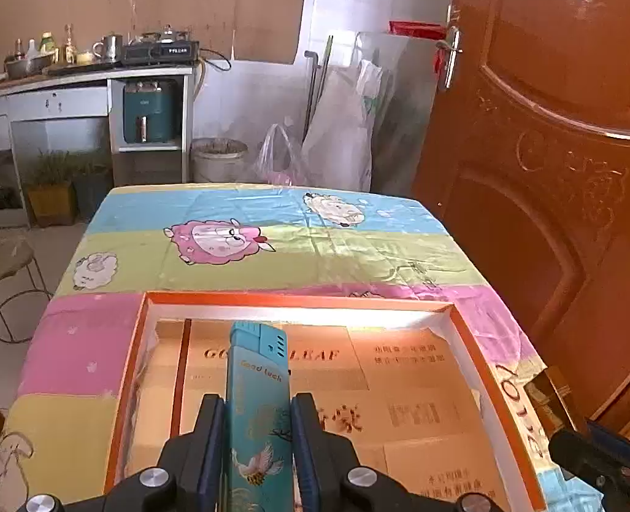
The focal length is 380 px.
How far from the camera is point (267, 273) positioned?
409 mm

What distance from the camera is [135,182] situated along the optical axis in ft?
5.283

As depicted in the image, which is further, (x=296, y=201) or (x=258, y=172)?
(x=258, y=172)

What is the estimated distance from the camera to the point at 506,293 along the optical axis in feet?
2.470

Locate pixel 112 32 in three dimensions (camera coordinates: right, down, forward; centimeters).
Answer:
(-97.8, -121.6, 150.8)

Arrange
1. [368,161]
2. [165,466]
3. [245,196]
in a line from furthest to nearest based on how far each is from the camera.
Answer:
[368,161], [245,196], [165,466]

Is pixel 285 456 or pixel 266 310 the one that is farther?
pixel 266 310

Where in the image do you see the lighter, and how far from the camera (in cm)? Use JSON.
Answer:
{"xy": [257, 438], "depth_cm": 10.4}

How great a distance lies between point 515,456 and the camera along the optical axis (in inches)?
9.39

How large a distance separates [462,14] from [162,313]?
101.6 centimetres

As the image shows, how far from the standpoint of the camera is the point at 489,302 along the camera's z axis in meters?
0.449

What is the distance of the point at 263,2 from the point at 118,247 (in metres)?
1.807

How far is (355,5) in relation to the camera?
1746mm

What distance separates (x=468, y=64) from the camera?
0.828m

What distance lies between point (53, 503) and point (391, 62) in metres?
2.144

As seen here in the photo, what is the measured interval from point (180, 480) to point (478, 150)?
936 mm

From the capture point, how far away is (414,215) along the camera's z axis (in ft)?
2.046

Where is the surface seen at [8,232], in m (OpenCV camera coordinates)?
(-1.506, -0.175, 1.428)
